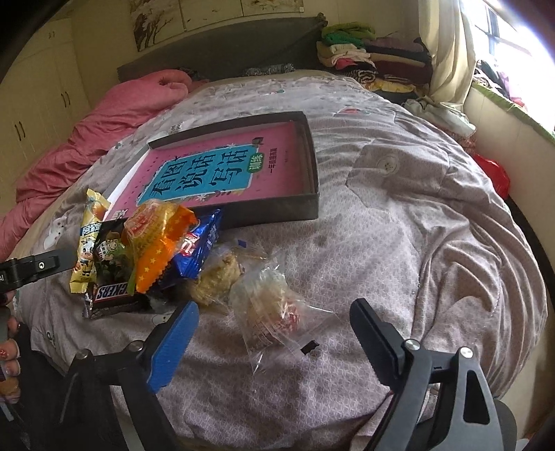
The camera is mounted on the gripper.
<question>in the picture how much farther away the pink blanket at pixel (114, 121) is than the grey patterned quilt at pixel (398, 243)
Roughly is fine.</question>
<answer>roughly 38 cm</answer>
<question>How far are point (383, 368) and the orange packet at pixel (156, 236) from each other? Roughly is fine.</question>
<answer>roughly 13 cm</answer>
<question>Compute the depth of the blue packet at pixel (197, 246) in camera coordinates. Roughly is fine.</question>
<answer>roughly 14 cm</answer>
